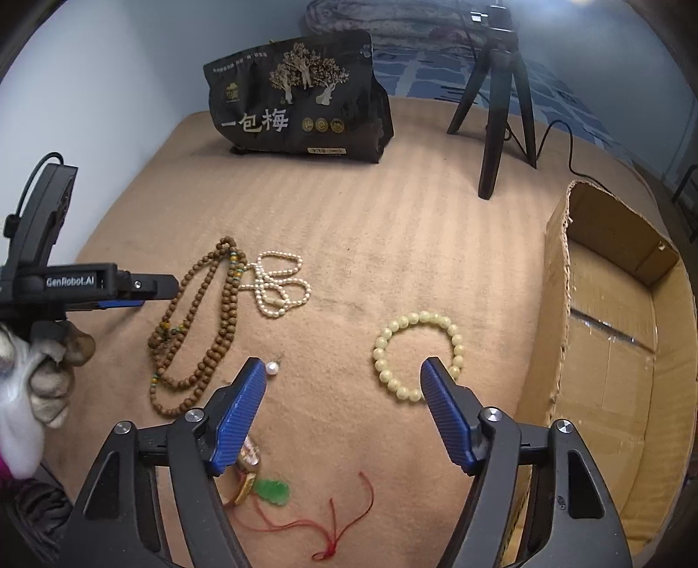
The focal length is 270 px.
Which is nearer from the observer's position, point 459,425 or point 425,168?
point 459,425

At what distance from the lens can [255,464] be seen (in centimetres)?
14.2

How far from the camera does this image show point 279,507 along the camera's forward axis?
12.9 cm

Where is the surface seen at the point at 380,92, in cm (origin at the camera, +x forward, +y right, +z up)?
(22.2, 3.8, 20.4)

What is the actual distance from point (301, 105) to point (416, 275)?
0.738 feet

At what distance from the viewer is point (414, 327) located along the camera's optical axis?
17.8 centimetres

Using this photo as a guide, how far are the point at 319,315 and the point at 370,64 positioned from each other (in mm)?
232

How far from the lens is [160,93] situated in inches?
14.27

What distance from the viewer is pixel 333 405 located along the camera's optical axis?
0.160 m

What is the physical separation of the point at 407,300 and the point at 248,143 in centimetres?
29.6

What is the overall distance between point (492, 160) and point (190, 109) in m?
0.651

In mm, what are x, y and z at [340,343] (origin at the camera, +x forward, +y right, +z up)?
(180, -2, -36)

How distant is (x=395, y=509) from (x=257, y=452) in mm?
97

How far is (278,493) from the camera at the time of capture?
13.4cm

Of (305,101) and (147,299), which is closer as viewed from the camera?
(147,299)

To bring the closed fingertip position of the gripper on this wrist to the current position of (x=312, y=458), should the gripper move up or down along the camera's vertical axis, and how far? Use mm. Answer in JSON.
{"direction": "down", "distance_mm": 69}

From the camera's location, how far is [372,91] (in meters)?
0.208

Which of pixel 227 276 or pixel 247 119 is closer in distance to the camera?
pixel 227 276

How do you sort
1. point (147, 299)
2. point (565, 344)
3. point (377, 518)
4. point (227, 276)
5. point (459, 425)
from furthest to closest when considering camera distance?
point (227, 276)
point (147, 299)
point (377, 518)
point (565, 344)
point (459, 425)

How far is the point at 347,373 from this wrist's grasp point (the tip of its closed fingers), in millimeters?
43

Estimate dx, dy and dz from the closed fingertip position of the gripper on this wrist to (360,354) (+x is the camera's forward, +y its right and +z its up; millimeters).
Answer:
(45, 10, -6)

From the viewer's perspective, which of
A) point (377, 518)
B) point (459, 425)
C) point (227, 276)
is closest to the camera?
point (459, 425)

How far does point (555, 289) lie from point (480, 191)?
14.5 centimetres

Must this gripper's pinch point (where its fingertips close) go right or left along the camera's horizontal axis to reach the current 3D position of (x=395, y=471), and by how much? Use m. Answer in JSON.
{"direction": "right", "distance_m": 0.030}

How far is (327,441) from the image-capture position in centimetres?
14.9

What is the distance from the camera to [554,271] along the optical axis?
0.135 m

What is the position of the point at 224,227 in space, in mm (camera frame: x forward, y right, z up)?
(257, -124, 65)
